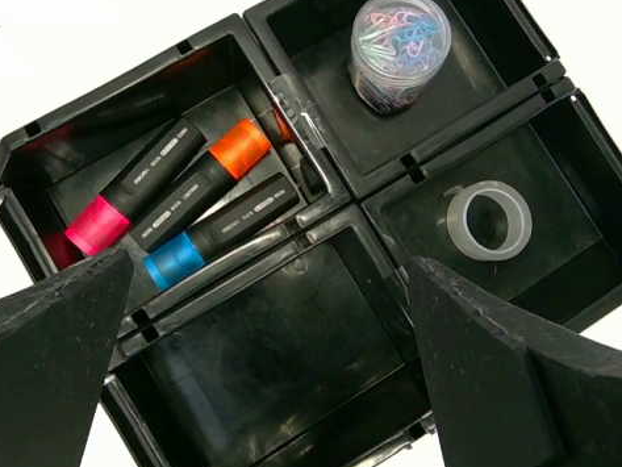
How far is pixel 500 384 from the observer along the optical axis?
8.9 centimetres

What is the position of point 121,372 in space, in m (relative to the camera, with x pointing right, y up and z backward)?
(-0.107, -0.079, -0.291)

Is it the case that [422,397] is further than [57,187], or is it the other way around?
[57,187]

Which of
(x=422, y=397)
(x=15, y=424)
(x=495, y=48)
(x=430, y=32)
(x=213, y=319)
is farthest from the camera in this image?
(x=495, y=48)

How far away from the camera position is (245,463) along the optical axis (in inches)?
12.99

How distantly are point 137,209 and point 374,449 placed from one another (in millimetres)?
194

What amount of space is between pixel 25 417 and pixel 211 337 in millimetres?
241

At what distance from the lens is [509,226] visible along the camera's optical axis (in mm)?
348

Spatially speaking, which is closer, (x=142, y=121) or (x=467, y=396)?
(x=467, y=396)

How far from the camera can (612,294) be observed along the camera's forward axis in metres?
0.282

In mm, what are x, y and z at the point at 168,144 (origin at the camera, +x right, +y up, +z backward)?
(-90, 57, -322)

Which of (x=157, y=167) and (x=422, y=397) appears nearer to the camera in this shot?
(x=422, y=397)

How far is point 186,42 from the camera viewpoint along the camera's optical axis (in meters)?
0.267

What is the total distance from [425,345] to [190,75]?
220mm

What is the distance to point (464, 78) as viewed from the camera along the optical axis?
1.195 feet

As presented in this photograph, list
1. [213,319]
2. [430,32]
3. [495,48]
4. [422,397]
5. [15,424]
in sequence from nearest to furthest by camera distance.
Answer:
[15,424] → [422,397] → [430,32] → [213,319] → [495,48]

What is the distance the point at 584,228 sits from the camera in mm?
364

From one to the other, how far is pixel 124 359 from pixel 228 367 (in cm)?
9.1

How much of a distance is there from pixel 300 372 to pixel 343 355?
3.0 cm

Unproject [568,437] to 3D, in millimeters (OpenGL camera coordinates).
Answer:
(33, -26, -68)

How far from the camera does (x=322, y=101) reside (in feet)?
1.148

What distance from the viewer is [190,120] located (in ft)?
1.109

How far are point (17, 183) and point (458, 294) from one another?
0.897 ft
